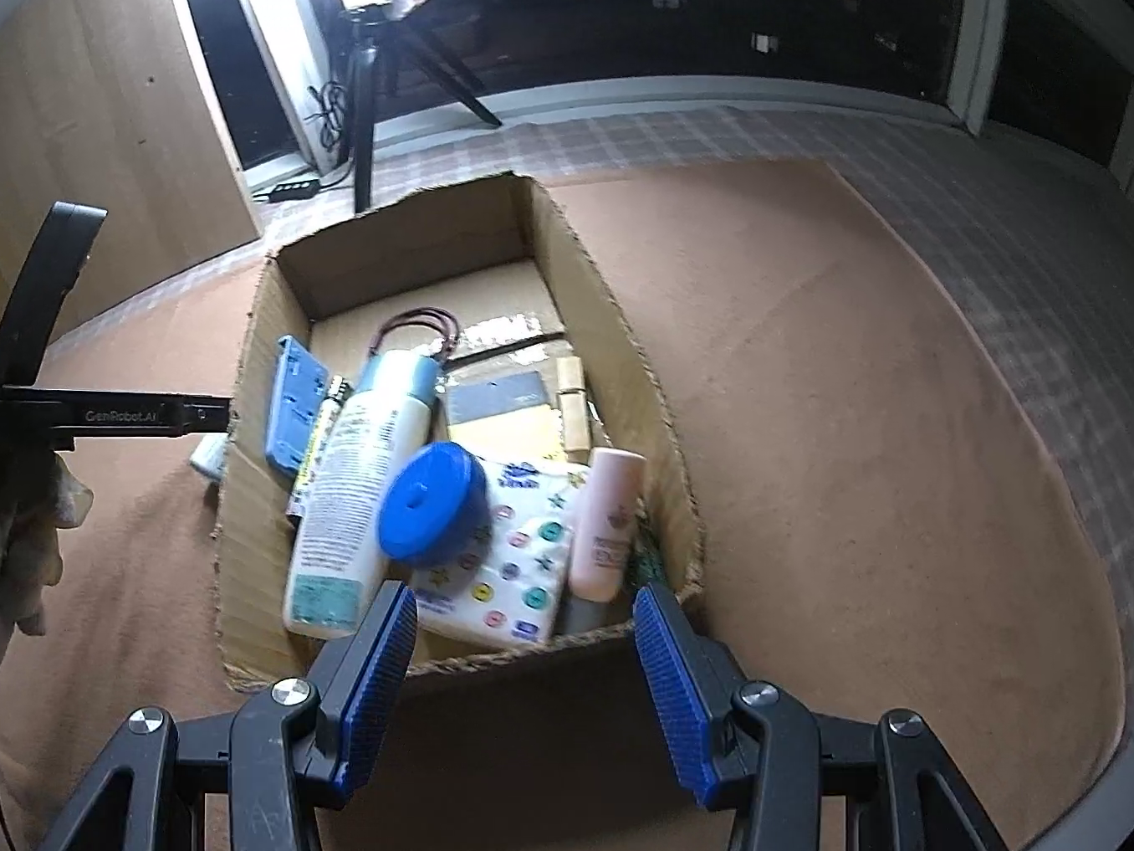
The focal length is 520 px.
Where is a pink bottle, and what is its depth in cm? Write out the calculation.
Pixel: (605, 532)
Edge pixels: (593, 602), (618, 449)
Apparent span = √((618 - 593)² + (602 - 449)²) = 155 px
Actual span ≈ 5.5 cm
Depth = focal length · actual span / apparent span = 520 · 5.5 / 155 = 18.5 cm
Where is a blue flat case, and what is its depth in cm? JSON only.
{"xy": [296, 406], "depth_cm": 24.4}
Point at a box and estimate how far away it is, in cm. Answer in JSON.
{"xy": [246, 466], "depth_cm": 20.2}
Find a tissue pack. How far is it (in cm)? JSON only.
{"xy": [506, 566], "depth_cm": 18.0}
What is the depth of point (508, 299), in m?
0.295
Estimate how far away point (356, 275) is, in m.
0.304
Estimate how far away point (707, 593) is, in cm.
19.9
